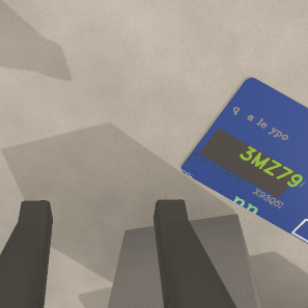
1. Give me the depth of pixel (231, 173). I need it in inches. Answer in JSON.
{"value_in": 6.9}
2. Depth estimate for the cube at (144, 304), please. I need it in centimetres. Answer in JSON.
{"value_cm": 15.2}
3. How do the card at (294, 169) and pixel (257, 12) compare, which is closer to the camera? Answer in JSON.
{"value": "pixel (257, 12)"}
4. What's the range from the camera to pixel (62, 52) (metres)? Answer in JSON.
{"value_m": 0.154}
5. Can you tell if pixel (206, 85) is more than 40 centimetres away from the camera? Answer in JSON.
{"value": false}
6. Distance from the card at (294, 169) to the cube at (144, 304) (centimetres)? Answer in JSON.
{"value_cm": 8.6}
